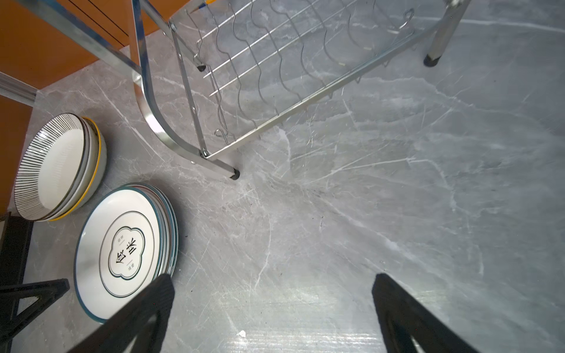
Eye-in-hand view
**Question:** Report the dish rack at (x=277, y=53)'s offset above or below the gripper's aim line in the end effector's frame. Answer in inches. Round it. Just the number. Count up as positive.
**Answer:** 4

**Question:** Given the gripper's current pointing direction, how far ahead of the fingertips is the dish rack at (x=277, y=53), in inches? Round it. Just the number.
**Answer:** 13

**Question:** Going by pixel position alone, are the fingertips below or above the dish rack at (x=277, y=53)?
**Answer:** below

